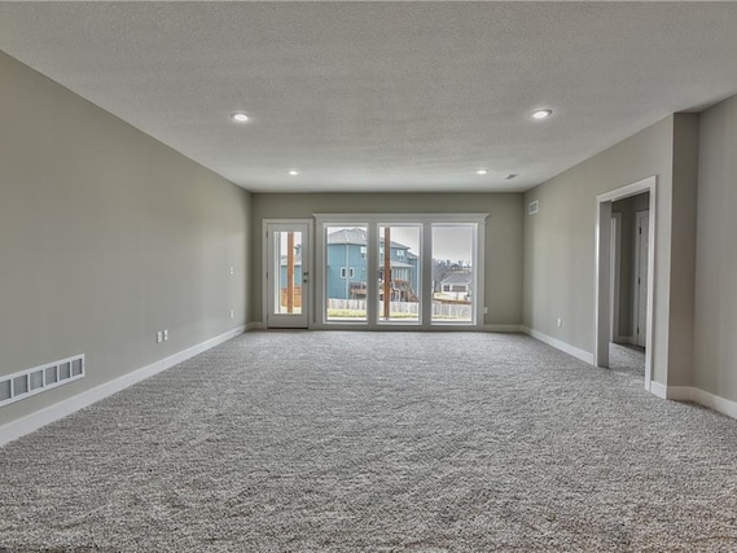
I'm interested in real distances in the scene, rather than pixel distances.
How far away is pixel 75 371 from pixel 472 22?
370 cm

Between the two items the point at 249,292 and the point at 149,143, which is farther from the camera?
the point at 249,292

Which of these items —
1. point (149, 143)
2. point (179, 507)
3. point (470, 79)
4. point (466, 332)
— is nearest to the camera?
point (179, 507)

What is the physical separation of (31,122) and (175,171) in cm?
185

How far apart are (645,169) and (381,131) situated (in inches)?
101

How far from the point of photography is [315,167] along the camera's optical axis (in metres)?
5.19

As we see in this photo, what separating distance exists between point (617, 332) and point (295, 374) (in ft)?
16.8

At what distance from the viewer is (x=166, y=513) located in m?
1.75

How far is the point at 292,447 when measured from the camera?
7.91 ft

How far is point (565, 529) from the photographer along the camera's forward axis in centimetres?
169

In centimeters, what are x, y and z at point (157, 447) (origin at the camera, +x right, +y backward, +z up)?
(-132, -240, -107)

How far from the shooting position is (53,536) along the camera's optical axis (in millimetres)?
1597

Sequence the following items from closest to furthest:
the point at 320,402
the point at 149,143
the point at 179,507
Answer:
1. the point at 179,507
2. the point at 320,402
3. the point at 149,143

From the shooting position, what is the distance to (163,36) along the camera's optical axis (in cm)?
221

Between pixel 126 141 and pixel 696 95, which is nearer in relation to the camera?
pixel 696 95

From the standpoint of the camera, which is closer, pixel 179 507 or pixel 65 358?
pixel 179 507

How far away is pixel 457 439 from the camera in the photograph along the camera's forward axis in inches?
100

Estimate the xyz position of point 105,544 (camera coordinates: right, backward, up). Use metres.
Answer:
(-1.07, -1.56, -1.09)

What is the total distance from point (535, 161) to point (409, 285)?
3042mm

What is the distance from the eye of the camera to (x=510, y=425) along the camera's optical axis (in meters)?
2.79

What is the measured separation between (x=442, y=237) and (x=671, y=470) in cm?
520

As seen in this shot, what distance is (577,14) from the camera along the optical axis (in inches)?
80.1

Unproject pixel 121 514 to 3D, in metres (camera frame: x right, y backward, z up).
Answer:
(-1.12, -1.74, -1.08)
